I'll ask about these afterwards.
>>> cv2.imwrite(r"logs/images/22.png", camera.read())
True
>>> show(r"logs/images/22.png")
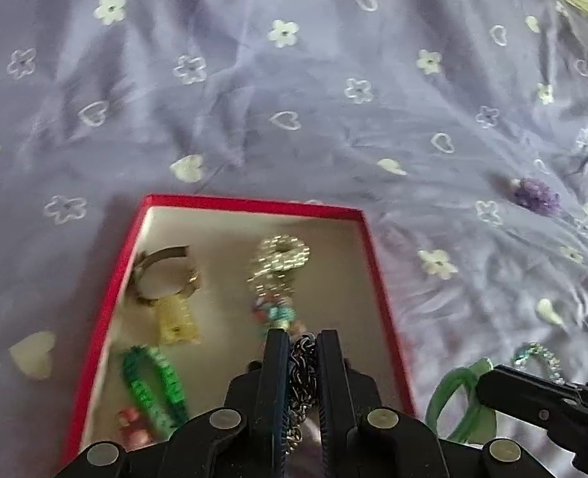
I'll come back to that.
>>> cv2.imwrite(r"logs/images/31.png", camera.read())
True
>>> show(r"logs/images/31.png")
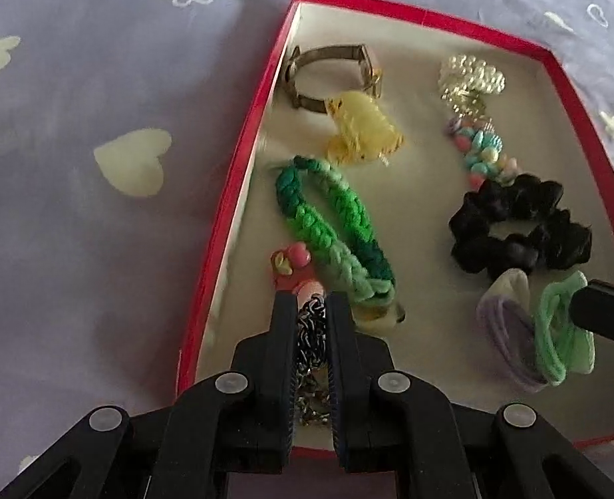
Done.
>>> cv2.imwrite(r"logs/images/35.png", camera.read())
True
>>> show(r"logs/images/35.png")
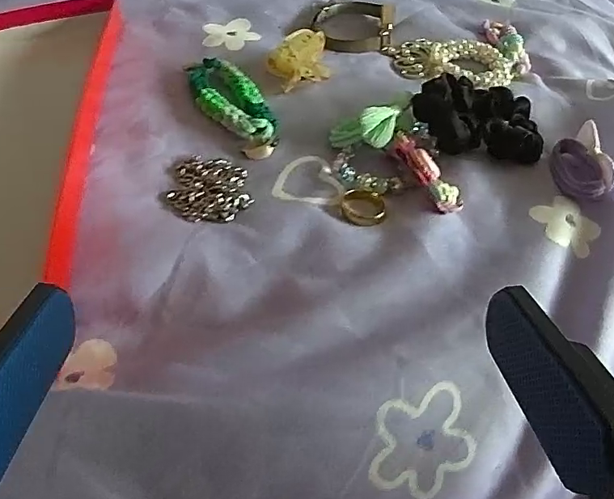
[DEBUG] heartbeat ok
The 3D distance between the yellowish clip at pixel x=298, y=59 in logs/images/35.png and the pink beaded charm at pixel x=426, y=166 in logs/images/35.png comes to 108 mm.
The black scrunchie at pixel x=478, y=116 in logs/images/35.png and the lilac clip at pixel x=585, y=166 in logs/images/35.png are 74 mm apart.
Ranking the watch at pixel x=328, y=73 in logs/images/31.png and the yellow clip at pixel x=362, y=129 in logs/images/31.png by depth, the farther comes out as the watch.
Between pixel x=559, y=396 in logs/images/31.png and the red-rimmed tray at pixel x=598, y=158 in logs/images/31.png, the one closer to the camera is pixel x=559, y=396 in logs/images/31.png.
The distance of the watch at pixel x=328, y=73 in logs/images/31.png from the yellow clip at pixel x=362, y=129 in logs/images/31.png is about 76 mm.
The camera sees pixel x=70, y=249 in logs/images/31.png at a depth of 146 mm.
